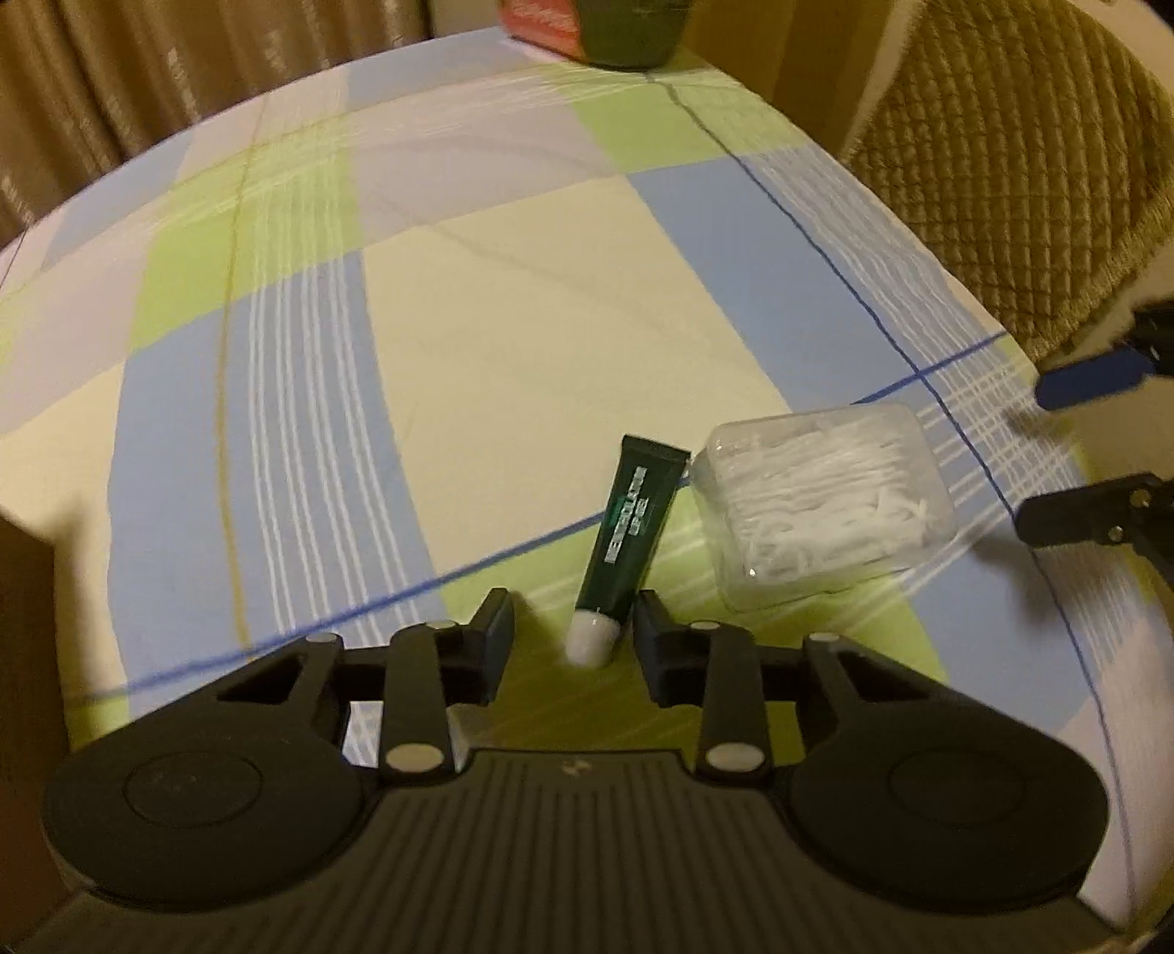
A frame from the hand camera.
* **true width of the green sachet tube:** 1.7 centimeters
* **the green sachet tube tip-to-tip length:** 6.9 centimeters
